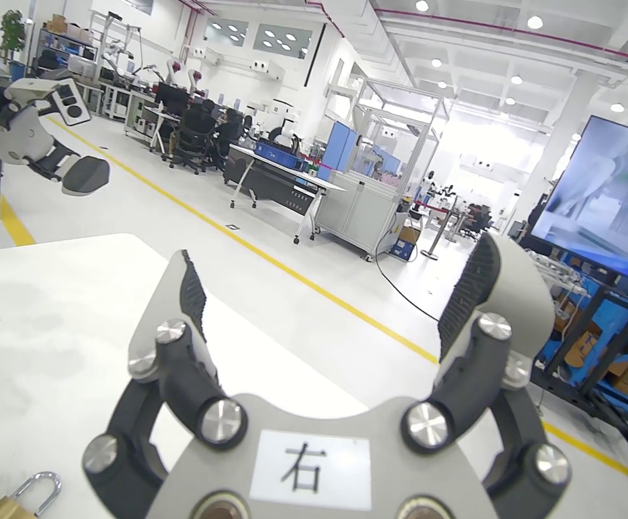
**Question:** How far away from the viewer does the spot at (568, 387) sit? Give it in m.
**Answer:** 1.8 meters

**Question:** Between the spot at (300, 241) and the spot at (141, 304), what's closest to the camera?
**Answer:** The spot at (141, 304)

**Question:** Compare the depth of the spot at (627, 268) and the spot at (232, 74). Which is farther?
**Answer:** The spot at (232, 74)

